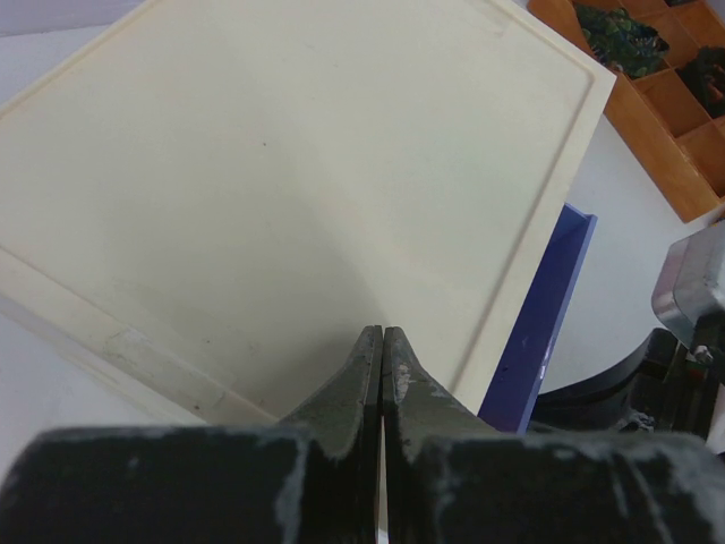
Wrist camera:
- measured distance the surface at (611, 383) to the surface at (673, 491): 20.2 cm.
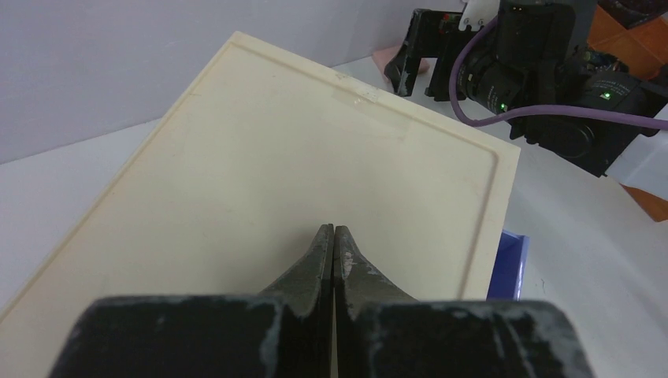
- measured distance the surface at (516, 36) to the surface at (194, 217): 28.6 cm.
